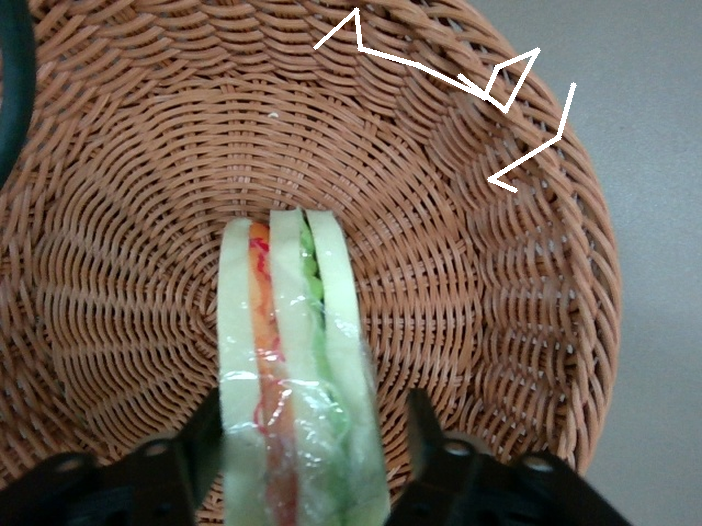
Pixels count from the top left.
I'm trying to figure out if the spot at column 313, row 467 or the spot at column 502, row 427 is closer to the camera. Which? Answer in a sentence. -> Comparing the spot at column 313, row 467 with the spot at column 502, row 427, the nearer to the camera is the spot at column 313, row 467.
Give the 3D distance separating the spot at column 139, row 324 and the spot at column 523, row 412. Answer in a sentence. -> Between the spot at column 139, row 324 and the spot at column 523, row 412, the distance is 17.7 centimeters.
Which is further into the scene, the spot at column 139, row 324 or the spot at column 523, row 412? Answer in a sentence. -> Between the spot at column 139, row 324 and the spot at column 523, row 412, the one lying at greater depth is the spot at column 139, row 324.
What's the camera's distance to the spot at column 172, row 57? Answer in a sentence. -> From where the picture was taken, the spot at column 172, row 57 is about 17.6 centimeters away.
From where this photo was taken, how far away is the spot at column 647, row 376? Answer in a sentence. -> The spot at column 647, row 376 has a depth from the camera of 20.7 centimeters.
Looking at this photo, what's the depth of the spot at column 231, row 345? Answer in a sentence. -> The range from the camera to the spot at column 231, row 345 is 14.4 centimeters.
